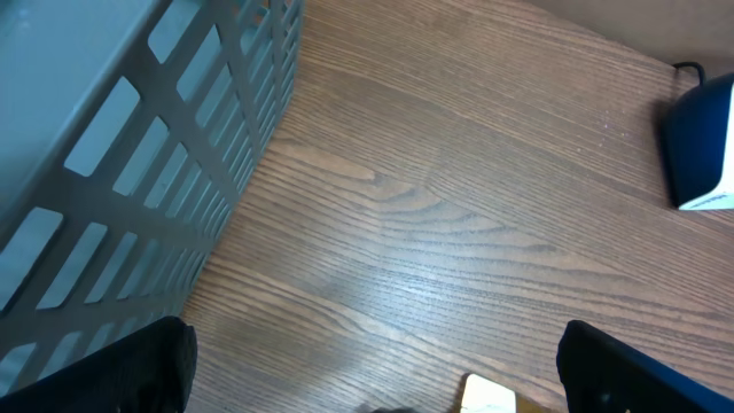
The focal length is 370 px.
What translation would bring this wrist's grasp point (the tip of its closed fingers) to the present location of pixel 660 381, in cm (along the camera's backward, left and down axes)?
(3.2, -5.1, -0.4)

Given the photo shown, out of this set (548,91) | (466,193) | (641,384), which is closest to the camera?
(641,384)

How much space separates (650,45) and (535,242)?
270 mm

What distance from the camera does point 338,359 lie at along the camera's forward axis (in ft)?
1.012

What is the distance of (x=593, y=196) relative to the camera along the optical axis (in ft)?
1.225

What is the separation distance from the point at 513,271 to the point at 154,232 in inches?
11.85

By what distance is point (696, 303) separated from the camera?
1.195ft

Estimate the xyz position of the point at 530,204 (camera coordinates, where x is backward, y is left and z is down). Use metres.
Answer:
(-0.362, -0.158, -0.002)

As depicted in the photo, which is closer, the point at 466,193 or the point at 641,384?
the point at 641,384

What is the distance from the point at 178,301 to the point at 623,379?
0.243 m

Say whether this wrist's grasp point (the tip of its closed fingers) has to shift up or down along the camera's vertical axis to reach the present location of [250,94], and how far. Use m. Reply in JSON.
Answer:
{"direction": "up", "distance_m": 0.091}

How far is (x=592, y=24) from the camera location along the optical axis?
0.414 m

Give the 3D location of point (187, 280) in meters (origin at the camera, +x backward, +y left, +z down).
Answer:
(-0.241, 0.117, 0.048)

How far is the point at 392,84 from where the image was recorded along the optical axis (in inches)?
14.55

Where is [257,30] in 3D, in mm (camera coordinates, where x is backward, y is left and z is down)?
(-155, 46, -74)

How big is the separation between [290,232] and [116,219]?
0.709 feet

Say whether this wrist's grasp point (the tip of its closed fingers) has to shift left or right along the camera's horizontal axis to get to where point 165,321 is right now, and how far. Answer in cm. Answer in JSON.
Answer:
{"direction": "left", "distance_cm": 4.6}

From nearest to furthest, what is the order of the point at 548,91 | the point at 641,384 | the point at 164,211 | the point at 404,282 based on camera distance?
the point at 641,384 < the point at 164,211 < the point at 404,282 < the point at 548,91

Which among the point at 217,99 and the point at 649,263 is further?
the point at 649,263

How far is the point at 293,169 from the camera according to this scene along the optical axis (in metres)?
0.337

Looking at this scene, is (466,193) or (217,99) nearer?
(217,99)

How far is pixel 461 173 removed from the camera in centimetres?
35.9

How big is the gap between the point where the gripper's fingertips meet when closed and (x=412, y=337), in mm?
241

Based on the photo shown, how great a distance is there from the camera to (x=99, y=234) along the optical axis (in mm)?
106

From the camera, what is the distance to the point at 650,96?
0.410m

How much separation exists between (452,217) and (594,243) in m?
0.147

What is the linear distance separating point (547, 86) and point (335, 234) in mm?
275
